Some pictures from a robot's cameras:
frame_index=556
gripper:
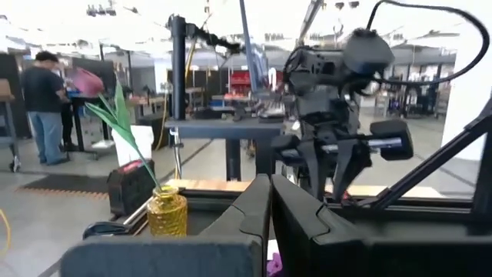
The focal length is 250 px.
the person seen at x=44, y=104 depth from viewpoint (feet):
10
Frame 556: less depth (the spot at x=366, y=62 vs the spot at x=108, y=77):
spot at x=366, y=62
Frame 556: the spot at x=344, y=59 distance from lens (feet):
1
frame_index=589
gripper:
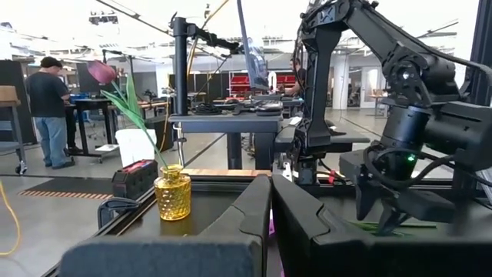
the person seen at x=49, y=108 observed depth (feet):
11
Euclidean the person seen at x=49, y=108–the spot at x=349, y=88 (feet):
15
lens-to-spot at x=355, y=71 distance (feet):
14
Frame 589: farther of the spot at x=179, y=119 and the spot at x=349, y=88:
spot at x=349, y=88
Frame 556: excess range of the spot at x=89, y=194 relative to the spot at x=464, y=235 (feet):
7
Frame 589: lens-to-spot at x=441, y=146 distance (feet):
1
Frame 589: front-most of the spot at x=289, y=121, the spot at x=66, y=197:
spot at x=289, y=121
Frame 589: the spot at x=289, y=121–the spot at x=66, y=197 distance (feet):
9
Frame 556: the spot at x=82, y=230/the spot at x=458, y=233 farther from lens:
spot at x=82, y=230
